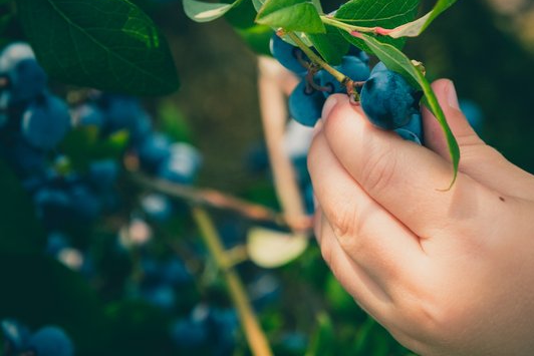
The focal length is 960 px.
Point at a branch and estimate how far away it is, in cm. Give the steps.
Pixel: (211, 200)
Edge pixels: (130, 175), (295, 228)
Span in the image = √((295 − 130)² + (228 − 175)²) = 173 px
True span ≈ 6.2 cm
Distance from the camera = focal length × true span ÷ span in the image = 960 × 6.2 ÷ 173 = 34.4 cm
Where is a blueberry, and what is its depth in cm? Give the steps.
Pixel: (387, 99)
Edge pixels: (374, 68), (401, 126)
Span in the image = √((401 − 374)² + (126 − 68)²) = 64 px
True span ≈ 1.3 cm
Distance from the camera = focal length × true span ÷ span in the image = 960 × 1.3 ÷ 64 = 19.5 cm
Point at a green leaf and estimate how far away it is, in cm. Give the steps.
Pixel: (96, 38)
Edge pixels: (18, 0), (177, 82)
Span in the image = √((177 − 18)² + (82 − 0)²) = 179 px
True span ≈ 4.4 cm
Distance from the camera = focal length × true span ÷ span in the image = 960 × 4.4 ÷ 179 = 23.6 cm
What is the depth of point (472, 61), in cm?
48.9
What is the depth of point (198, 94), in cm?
47.6
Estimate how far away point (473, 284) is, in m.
0.21
